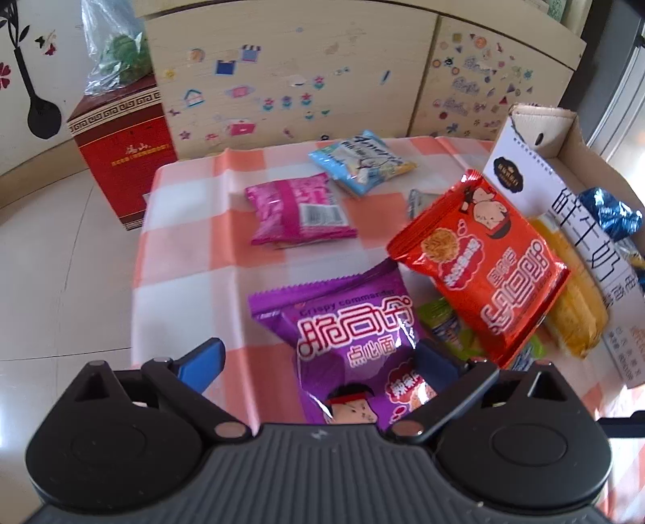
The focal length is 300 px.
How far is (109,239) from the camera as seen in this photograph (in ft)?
1.77

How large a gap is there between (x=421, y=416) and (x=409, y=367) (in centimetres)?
6.5

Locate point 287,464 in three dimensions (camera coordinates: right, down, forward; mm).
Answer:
(-6, 38, 50)

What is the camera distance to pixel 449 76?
0.839ft

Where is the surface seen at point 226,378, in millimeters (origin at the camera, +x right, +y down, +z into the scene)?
(-52, 61, 155)

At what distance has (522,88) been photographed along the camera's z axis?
10.63 inches

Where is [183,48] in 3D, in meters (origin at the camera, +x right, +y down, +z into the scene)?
(-0.114, -0.187, 0.182)

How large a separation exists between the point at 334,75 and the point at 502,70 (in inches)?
8.34

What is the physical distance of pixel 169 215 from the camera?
22.4 cm

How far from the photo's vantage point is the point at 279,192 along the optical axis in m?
0.20

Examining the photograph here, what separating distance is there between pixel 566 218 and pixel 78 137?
25.48 inches

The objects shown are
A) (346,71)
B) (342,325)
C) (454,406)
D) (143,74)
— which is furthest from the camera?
(143,74)

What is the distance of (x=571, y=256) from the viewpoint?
16.7 centimetres

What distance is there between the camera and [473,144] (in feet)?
1.05

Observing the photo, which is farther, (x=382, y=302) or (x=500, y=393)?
(x=382, y=302)

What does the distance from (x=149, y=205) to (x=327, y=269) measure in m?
0.17

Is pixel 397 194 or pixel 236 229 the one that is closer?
pixel 236 229

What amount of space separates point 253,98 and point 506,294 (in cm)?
26.2

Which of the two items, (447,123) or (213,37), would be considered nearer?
(213,37)

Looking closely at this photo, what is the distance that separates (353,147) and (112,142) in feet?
1.33

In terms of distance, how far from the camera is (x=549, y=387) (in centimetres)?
6.6

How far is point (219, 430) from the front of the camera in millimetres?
60

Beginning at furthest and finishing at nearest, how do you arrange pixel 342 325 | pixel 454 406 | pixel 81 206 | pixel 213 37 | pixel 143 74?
1. pixel 81 206
2. pixel 143 74
3. pixel 213 37
4. pixel 342 325
5. pixel 454 406
